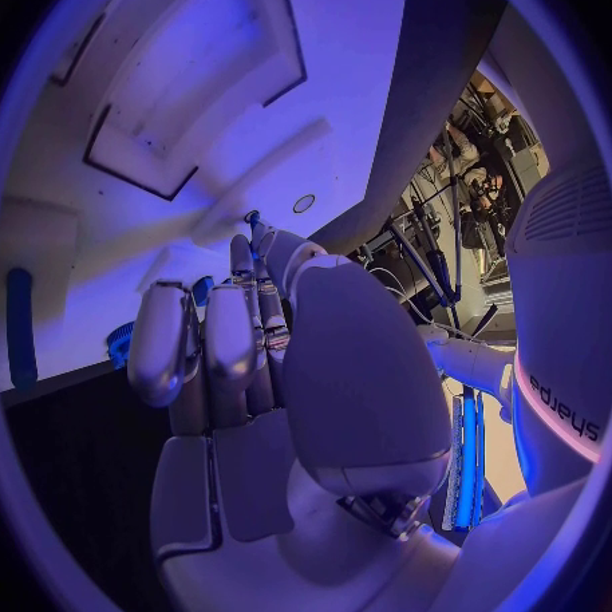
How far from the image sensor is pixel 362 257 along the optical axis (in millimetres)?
1299

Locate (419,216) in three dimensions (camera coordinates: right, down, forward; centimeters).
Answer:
(43.6, -27.2, 57.6)

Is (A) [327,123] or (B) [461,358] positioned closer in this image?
(A) [327,123]

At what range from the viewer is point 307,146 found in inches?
3.79

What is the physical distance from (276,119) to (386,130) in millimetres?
114

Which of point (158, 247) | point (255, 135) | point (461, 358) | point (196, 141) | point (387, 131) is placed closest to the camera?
point (196, 141)

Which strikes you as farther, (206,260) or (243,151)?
(206,260)

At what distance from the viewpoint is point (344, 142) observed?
113mm

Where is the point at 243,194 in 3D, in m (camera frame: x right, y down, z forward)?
(-0.040, -0.056, 0.102)

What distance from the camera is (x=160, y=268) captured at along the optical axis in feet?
0.362

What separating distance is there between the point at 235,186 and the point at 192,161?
1.85 inches

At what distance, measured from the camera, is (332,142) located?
0.107 meters

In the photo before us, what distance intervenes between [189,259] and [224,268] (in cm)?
4.7

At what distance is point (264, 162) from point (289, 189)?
0.035m

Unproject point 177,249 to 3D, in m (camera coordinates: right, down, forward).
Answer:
(-0.093, -0.032, 0.109)

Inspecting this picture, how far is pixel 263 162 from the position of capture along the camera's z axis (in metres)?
0.092

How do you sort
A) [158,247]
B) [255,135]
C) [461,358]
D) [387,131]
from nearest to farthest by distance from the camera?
[255,135], [158,247], [387,131], [461,358]

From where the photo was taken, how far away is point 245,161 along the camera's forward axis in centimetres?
8.5

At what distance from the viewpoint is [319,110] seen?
78 mm

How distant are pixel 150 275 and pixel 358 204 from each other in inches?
10.57

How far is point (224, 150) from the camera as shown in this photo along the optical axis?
0.233ft

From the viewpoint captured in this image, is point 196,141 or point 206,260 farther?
point 206,260

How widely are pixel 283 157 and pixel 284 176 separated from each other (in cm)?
1.5
